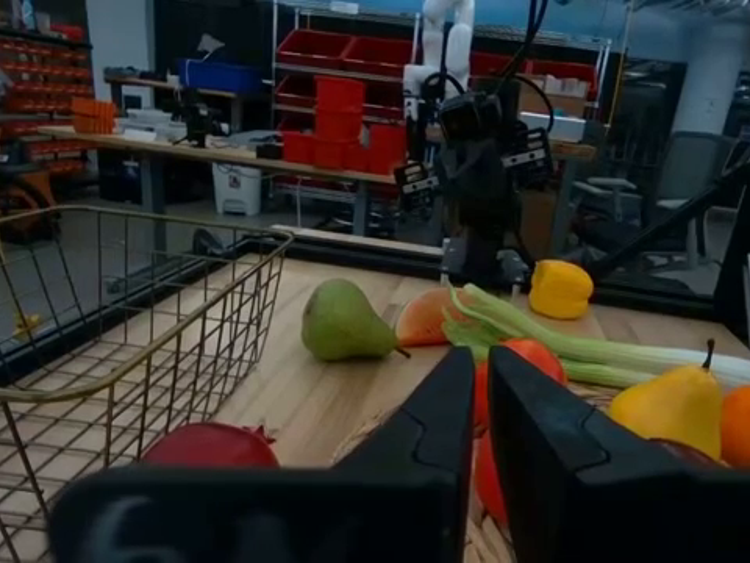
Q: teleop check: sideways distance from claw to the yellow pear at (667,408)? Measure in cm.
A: 13.8 cm to the right.
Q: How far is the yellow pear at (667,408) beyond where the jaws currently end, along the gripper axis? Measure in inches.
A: Roughly 7.4 in.
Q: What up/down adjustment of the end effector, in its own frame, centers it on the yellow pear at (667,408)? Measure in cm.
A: 13.3 cm down.
